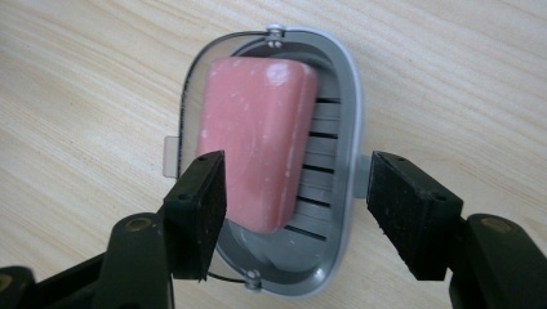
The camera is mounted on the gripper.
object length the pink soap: 9.1cm.
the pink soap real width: 6.3cm.
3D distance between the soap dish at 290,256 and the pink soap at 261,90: 9.6cm.
